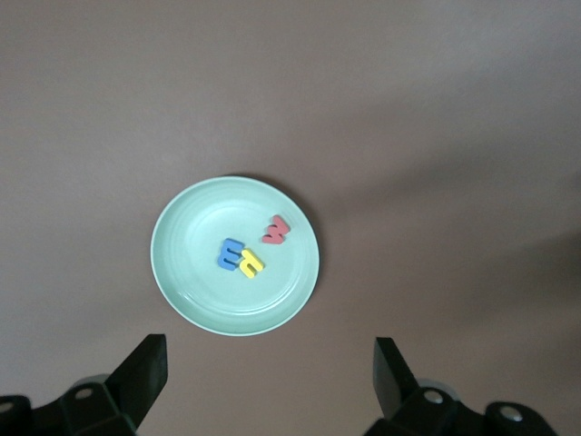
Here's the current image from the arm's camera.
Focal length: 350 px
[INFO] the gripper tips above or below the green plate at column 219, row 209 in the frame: below
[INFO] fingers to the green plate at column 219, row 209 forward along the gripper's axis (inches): 10.3
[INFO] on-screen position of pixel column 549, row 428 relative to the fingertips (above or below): below
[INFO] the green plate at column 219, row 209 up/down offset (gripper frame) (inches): 2.1 up
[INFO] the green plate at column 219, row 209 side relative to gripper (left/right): left
